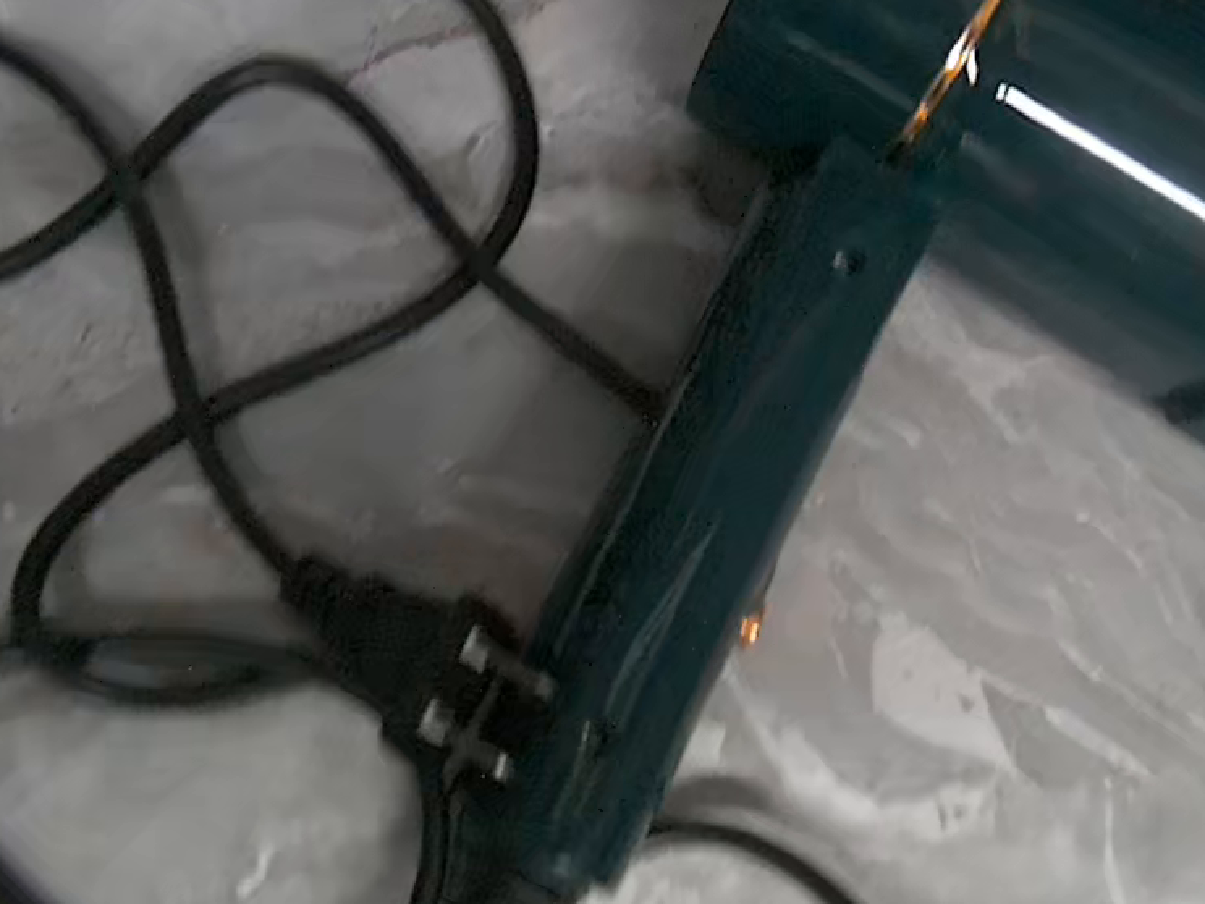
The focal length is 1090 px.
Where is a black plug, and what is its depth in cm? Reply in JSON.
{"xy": [426, 655], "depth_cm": 17.2}
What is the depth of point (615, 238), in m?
0.232
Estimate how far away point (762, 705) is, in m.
0.213
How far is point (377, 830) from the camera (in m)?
0.197
